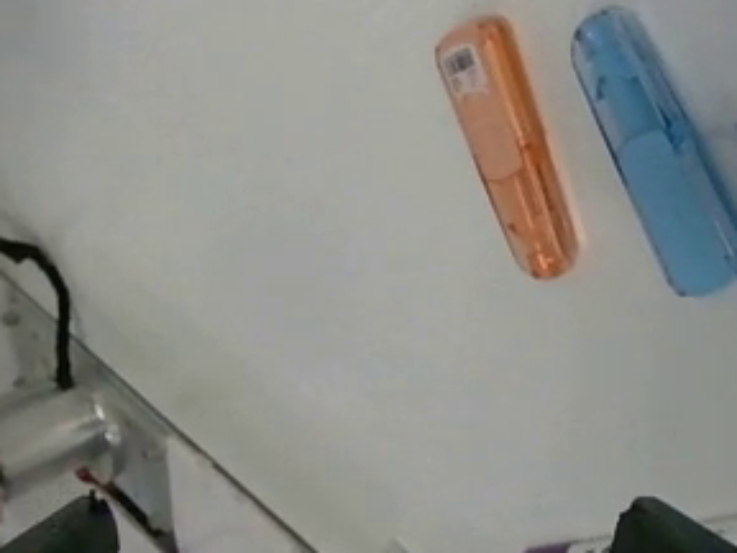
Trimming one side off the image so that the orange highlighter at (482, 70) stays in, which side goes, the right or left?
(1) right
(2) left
(2)
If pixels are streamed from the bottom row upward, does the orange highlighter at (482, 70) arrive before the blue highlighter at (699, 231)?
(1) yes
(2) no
(2)
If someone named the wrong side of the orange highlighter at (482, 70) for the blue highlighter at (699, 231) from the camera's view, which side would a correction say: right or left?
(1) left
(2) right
(2)
